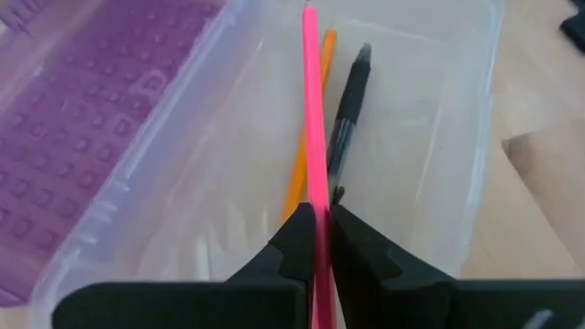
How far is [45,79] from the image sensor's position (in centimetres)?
19.0

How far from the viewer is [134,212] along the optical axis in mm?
146

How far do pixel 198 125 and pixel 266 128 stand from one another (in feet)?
0.12

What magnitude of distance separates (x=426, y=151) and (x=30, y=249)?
7.63 inches

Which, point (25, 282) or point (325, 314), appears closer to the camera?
point (325, 314)

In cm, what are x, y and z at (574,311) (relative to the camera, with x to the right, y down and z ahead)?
(3.3, 1.7, 3.6)

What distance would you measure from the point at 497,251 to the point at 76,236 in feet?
0.63

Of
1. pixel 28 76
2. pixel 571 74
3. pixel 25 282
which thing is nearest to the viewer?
pixel 25 282

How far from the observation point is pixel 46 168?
0.535 feet

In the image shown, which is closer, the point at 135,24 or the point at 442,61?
the point at 442,61

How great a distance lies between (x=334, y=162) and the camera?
0.478 feet

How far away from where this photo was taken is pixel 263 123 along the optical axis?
164 millimetres

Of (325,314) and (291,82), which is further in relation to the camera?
(291,82)

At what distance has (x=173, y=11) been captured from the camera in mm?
207

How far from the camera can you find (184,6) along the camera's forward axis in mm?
208

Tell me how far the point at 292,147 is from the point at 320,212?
0.200 ft

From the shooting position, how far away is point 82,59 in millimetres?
195

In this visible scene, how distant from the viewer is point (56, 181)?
159 millimetres

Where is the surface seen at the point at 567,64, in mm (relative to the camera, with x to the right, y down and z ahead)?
(152, -55, 168)

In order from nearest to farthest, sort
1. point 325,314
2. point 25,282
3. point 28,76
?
point 325,314
point 25,282
point 28,76

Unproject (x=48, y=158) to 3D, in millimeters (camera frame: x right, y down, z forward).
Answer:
(-131, -3, 166)

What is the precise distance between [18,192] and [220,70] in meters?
0.12

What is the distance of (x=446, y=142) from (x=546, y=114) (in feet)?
0.18
